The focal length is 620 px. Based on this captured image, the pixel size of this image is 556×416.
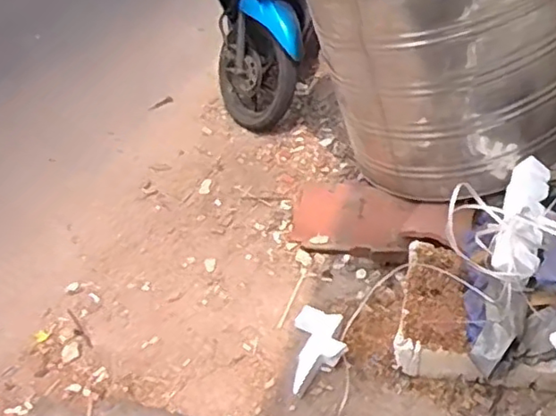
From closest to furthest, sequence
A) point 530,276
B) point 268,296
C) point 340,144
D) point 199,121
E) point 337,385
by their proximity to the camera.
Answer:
point 530,276 < point 337,385 < point 268,296 < point 340,144 < point 199,121

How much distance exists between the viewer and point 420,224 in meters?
2.023

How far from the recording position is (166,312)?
201.7cm

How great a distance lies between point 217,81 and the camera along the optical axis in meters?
2.917

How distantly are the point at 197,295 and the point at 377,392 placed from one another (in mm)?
679

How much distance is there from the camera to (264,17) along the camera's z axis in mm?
2502

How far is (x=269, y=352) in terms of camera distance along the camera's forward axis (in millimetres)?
1835

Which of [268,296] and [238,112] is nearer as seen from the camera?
[268,296]

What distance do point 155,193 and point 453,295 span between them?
50.25 inches

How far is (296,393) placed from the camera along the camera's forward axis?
1716mm

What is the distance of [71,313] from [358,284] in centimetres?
91.6

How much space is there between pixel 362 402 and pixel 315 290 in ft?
1.502

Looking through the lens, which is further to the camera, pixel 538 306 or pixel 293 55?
pixel 293 55

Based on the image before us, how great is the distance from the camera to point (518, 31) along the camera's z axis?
1.722 meters

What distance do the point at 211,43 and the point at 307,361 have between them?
166.0 cm

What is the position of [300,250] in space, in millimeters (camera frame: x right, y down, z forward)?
(81, 143, 2112)

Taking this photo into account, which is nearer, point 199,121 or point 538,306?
point 538,306

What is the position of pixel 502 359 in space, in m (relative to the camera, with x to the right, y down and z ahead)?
(0.553, 0.375, 1.471)

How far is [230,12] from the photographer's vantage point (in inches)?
100.72

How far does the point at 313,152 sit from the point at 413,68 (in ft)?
2.526

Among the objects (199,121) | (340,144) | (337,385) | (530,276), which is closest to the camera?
(530,276)

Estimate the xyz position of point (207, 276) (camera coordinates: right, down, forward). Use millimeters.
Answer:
(-223, 225, 2118)

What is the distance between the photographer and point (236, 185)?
245.9 centimetres
